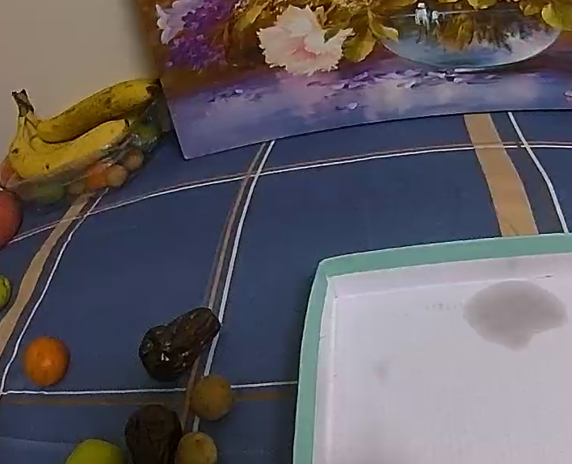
Operator: the depth at the spot at (315, 415)? No need to be exact. Spell it out.
Robot: twenty-two centimetres
Operator: the depth at the spot at (14, 197)? No need to be exact. Spell it out.
Robot: fifty-six centimetres
Operator: the depth at the spot at (195, 297)? No need to be exact. Spell it out.
Robot: thirty-five centimetres
Operator: the depth at the spot at (532, 51)? No need to be exact. Spell it out.
Robot: forty-one centimetres
Operator: the depth at the spot at (237, 201)? No need to be exact. Spell it out.
Robot: forty-three centimetres
Operator: the depth at the spot at (549, 343)? No need to be exact. Spell it out.
Robot: twenty-four centimetres
